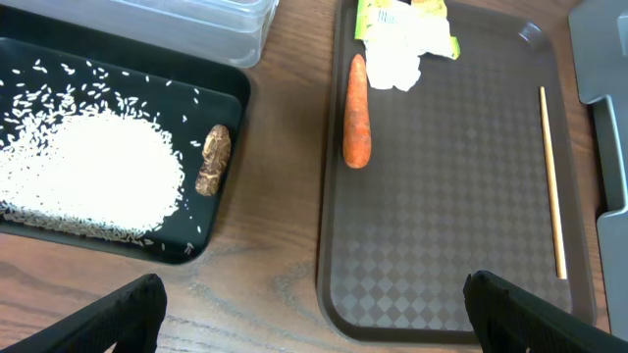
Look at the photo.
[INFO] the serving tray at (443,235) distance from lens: 33.8 centimetres.
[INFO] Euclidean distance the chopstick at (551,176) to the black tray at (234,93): 38.7 centimetres.
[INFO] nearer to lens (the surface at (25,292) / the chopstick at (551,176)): The surface at (25,292).
